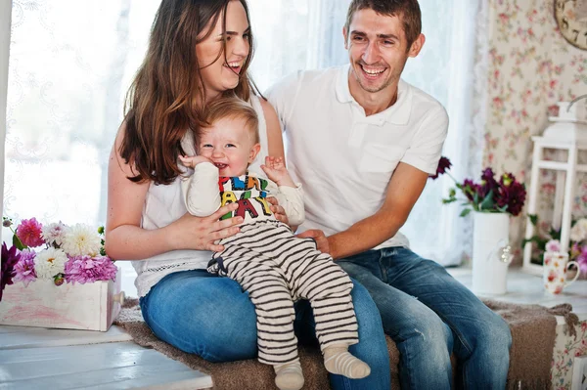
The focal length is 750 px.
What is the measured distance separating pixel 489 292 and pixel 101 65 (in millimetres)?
1796

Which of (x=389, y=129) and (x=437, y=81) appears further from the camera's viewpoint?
(x=437, y=81)

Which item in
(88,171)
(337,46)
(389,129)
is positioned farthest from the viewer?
(337,46)

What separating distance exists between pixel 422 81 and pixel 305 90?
5.17ft

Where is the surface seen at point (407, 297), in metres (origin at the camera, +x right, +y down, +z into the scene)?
(0.30, 0.27, 1.98)

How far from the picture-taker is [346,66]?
2.34 meters

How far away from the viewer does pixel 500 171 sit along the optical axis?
3.91 meters

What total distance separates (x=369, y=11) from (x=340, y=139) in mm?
381

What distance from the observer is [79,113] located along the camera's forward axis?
272cm

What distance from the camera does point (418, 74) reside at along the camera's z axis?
3.73 meters

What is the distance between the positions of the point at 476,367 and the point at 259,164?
0.79 m

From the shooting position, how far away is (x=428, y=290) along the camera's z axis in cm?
212

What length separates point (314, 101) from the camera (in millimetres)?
2287

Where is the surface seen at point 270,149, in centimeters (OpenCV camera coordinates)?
(-6, -13, 209)

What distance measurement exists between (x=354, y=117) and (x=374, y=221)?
323 mm

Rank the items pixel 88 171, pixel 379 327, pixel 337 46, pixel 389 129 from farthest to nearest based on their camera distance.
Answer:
pixel 337 46
pixel 88 171
pixel 389 129
pixel 379 327

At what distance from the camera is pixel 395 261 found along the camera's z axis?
224 cm

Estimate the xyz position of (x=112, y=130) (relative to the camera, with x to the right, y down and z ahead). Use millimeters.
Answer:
(-680, -242, 2824)

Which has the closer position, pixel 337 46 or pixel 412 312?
pixel 412 312

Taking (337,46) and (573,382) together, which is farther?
(337,46)

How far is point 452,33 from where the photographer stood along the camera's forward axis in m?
3.75

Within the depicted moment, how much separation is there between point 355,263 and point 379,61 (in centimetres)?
59

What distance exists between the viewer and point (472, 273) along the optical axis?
351 centimetres
